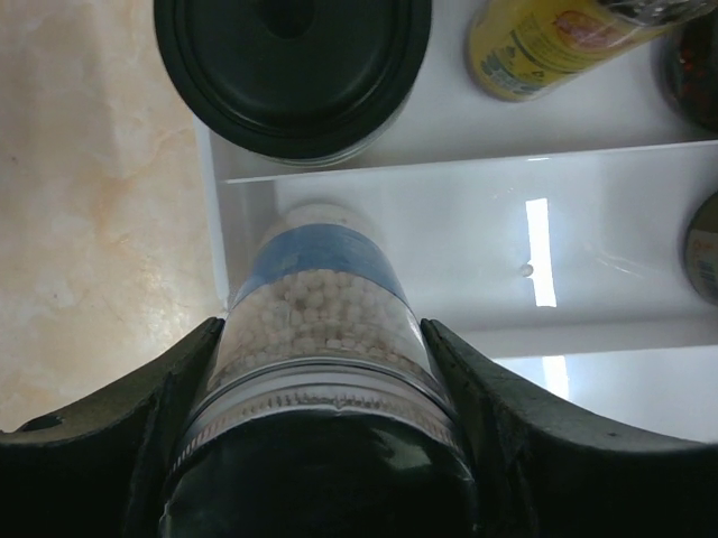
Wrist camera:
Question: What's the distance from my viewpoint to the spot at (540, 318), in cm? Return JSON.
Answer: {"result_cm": 23.5}

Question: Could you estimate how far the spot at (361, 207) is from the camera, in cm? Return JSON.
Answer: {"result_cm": 22.3}

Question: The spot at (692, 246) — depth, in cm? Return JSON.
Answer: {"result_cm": 22.0}

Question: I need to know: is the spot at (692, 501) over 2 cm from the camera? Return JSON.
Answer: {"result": true}

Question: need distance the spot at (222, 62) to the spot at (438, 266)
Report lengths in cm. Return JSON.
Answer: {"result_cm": 14.8}

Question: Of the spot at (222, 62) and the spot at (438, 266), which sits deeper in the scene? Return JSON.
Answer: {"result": "spot at (438, 266)"}

